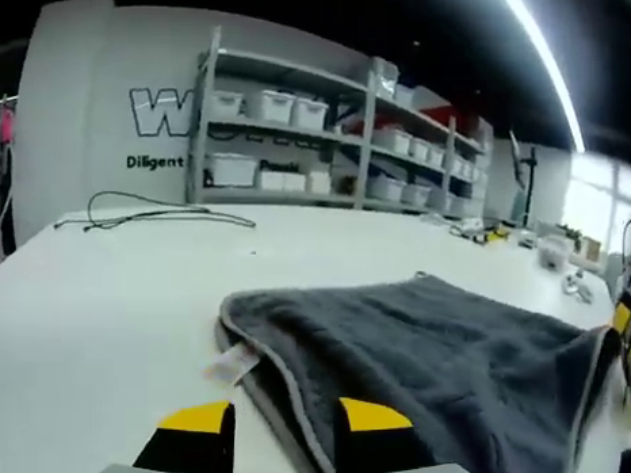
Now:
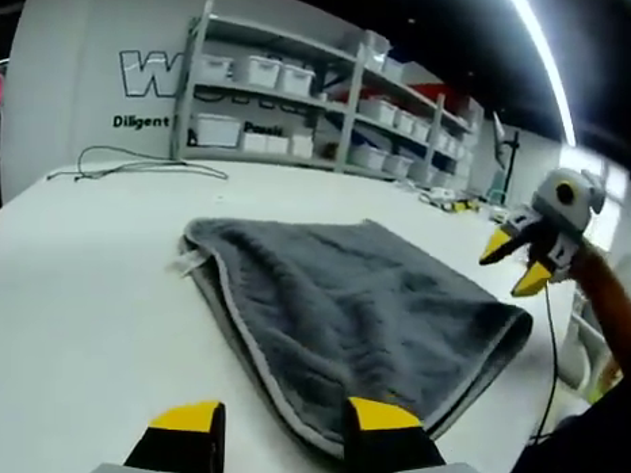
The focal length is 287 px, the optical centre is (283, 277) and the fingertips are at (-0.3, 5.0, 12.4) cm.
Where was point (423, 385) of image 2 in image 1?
out of view
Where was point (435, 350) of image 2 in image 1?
[538, 445]
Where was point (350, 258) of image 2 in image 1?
[425, 334]
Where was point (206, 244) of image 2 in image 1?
[255, 337]
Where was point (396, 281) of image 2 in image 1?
[484, 362]
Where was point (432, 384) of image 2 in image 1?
out of view
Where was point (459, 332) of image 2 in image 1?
[552, 410]
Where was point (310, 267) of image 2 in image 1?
[389, 358]
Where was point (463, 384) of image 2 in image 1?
out of view
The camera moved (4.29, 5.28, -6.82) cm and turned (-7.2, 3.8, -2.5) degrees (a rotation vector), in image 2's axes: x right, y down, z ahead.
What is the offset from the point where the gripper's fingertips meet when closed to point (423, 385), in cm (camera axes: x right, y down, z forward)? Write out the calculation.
Same point in image 1: out of view, so can't triangulate
Estimated depth ≈ 16.7 cm
Right of the camera ≈ 9.4 cm
Down from the camera ≈ 7.3 cm
Offset = (right, down, depth) - fingertips = (9.4, 7.3, 16.7) - (-0.3, 5.0, 12.4) = (9.7, 2.3, 4.3) cm
Between the fingers? no
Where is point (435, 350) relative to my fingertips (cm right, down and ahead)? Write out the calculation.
Same point in image 1: (538, 445)
Lens distortion: too large to triangulate
Estimated depth ≈ 20.7 cm
Right of the camera ≈ 12.5 cm
Down from the camera ≈ 6.0 cm
Offset = (right, down, depth) - fingertips = (12.5, 6.0, 20.7) - (-0.3, 5.0, 12.4) = (12.8, 1.0, 8.3) cm
Between the fingers? no
